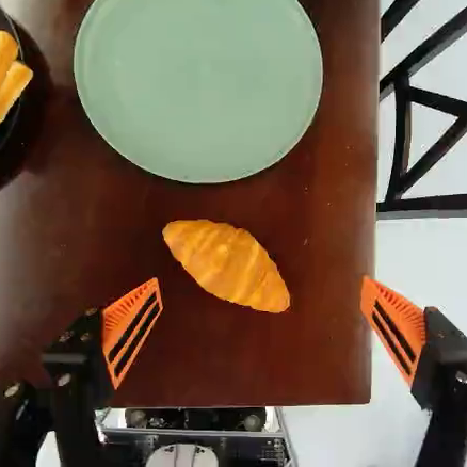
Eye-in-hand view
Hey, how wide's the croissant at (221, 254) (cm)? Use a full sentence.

The width of the croissant at (221, 254) is 6.5 centimeters.

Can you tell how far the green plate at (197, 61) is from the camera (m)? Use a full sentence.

Relative to the camera, the green plate at (197, 61) sits at a depth of 0.276 meters.

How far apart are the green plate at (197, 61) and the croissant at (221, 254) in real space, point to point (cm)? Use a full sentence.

The distance of the green plate at (197, 61) from the croissant at (221, 254) is about 21.2 centimeters.

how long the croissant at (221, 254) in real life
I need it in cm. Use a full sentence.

Taking its longest dimension, the croissant at (221, 254) measures about 11.9 centimeters.

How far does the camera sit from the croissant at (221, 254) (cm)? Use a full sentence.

Relative to the camera, the croissant at (221, 254) sits at a depth of 22.9 centimeters.

